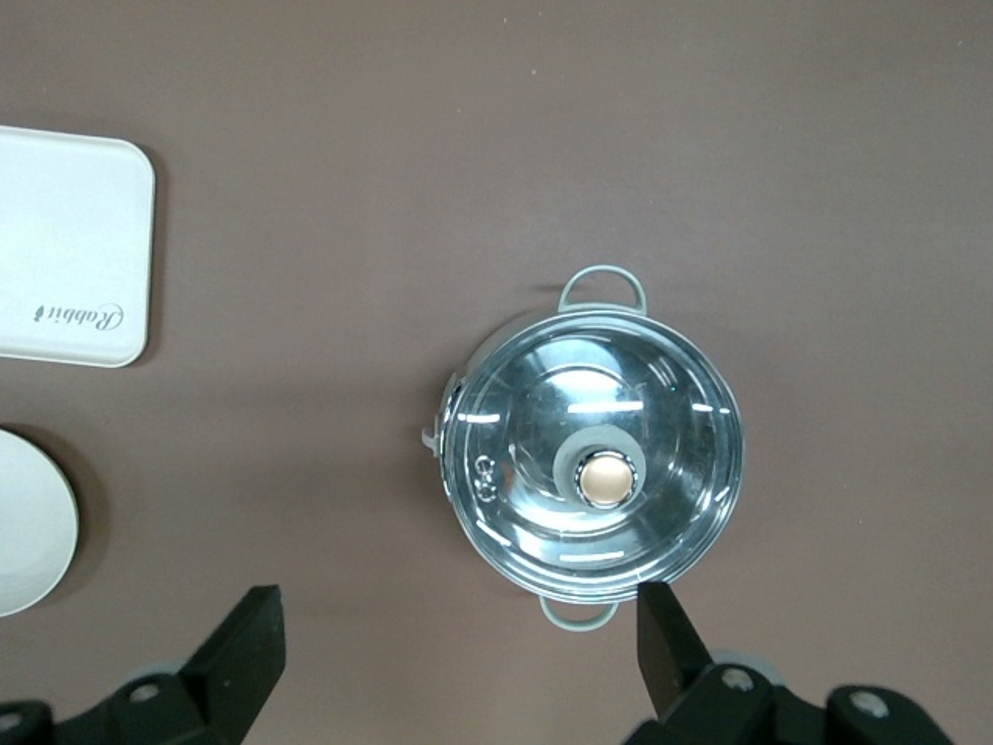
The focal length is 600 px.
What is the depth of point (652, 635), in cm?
13.4
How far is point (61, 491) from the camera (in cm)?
60.9
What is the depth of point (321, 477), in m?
0.616
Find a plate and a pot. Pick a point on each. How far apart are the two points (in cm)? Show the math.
Plate: at (39, 520), depth ≈ 61.4 cm
Pot: at (587, 443), depth ≈ 44.3 cm
Gap in the image plane ≈ 54.9 cm
Depth gap = 61.4 − 44.3 = 17.1 cm
Straight-line distance = √(gap in the image plane² + depth gap²) = √(54.9² + 17.1²) = 57.5 cm
